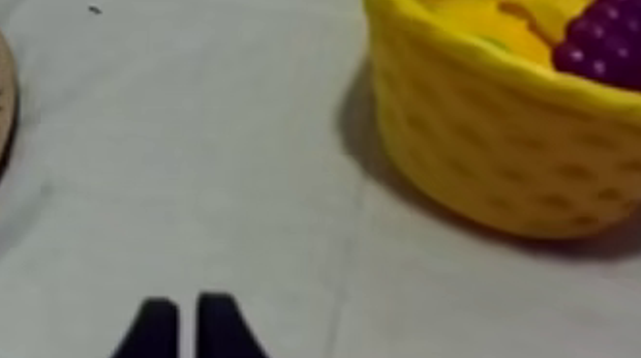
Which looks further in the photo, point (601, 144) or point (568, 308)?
point (568, 308)

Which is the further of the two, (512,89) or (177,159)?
(177,159)

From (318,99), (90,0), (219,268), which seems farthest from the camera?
(90,0)

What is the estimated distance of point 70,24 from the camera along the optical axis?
1.419 feet

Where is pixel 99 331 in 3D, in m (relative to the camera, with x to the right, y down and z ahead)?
(-0.090, 0.064, 0.298)

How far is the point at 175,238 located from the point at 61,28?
0.177m

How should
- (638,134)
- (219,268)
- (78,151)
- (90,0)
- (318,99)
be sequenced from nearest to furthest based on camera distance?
(638,134), (219,268), (78,151), (318,99), (90,0)

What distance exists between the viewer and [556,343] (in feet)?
1.043

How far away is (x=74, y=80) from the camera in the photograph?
0.399 meters

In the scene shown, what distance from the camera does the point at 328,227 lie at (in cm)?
34.8

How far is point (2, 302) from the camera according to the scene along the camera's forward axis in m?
0.301

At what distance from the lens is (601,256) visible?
354 millimetres

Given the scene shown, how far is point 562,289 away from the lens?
338 millimetres

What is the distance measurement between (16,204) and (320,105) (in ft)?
0.547

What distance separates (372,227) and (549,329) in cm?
9.5

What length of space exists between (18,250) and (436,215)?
0.196 metres

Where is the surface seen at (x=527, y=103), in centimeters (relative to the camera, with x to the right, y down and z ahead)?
(8.0, -2.8, 28.3)

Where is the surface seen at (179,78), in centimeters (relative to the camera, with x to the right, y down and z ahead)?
(-7.7, -5.5, 40.7)

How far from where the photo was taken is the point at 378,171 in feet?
1.232

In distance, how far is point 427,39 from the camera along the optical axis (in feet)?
0.944

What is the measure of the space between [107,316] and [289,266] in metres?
0.082

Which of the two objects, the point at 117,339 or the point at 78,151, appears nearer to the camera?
the point at 117,339

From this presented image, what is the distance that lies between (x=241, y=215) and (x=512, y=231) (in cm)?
12.8
